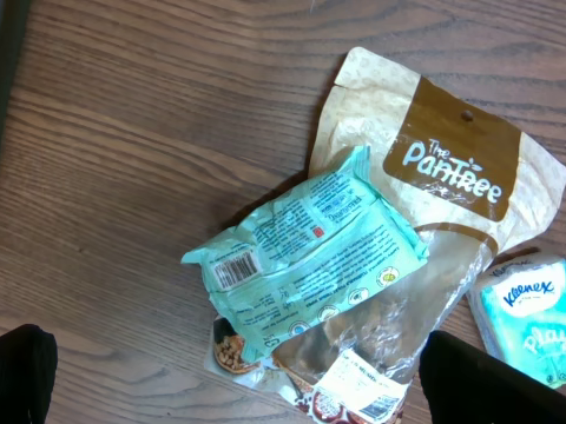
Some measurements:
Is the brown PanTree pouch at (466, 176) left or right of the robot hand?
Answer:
right
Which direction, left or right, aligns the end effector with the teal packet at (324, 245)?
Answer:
right
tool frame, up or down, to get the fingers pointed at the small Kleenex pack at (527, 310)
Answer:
down
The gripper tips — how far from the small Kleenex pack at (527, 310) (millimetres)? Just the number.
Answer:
215
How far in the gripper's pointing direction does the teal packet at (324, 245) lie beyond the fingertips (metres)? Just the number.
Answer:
0.114
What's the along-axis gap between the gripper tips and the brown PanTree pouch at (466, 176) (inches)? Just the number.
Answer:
4.8
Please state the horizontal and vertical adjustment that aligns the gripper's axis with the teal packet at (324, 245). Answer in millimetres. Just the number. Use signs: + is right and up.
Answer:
51, -38
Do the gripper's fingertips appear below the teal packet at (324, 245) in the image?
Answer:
yes
